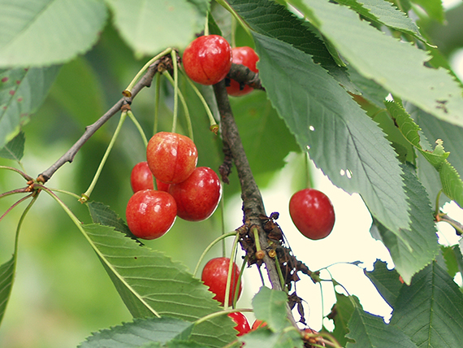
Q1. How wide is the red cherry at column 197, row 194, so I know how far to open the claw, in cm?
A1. about 2.2 cm

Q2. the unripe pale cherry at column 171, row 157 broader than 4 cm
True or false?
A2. false

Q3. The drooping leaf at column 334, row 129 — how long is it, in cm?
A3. about 9.0 cm

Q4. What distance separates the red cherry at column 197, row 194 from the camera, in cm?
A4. about 27.7 cm

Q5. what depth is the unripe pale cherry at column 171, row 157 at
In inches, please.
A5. about 10.3 in

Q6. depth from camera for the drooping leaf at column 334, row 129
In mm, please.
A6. about 237 mm

